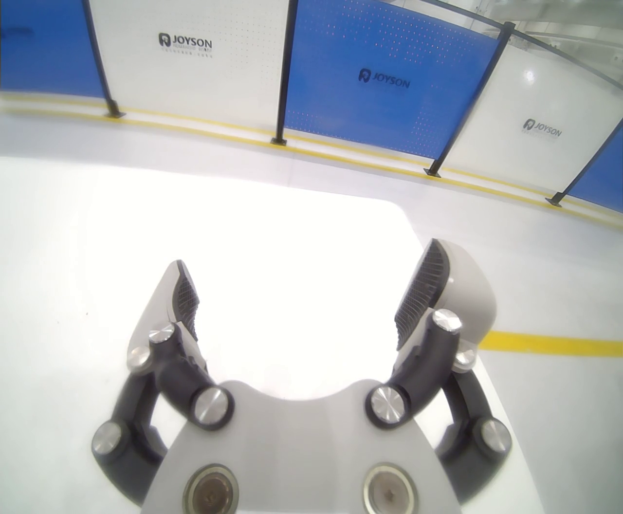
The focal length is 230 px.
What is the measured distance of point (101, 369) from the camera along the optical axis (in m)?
0.179

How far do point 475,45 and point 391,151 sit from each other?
35.55 inches

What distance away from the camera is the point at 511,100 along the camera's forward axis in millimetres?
1707

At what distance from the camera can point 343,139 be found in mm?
2029

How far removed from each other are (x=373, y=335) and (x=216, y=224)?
24.2 centimetres

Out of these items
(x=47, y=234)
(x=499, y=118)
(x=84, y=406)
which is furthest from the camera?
(x=499, y=118)

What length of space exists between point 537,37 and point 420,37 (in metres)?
0.899

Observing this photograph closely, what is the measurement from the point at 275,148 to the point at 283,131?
178mm

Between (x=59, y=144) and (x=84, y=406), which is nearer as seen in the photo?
(x=84, y=406)

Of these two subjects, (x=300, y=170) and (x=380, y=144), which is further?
(x=380, y=144)

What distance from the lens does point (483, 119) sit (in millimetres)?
1826

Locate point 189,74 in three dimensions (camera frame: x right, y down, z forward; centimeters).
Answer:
(-92.5, -138.9, 178.2)

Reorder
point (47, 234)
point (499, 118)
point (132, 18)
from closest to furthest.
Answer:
1. point (47, 234)
2. point (132, 18)
3. point (499, 118)

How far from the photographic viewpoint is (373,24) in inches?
57.82

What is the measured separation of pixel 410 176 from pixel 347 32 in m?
1.188

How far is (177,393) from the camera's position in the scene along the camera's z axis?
6.5 cm

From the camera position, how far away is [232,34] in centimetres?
158.0

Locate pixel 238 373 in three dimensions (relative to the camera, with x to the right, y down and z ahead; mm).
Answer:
(-57, 104, 195)

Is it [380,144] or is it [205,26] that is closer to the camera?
[205,26]

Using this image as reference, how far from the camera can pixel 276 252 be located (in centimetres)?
30.0

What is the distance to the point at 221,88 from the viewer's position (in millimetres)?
1834

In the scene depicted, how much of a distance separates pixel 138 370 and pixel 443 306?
10.5cm

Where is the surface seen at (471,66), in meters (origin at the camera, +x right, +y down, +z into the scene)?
(1.209, -1.331, 1.586)
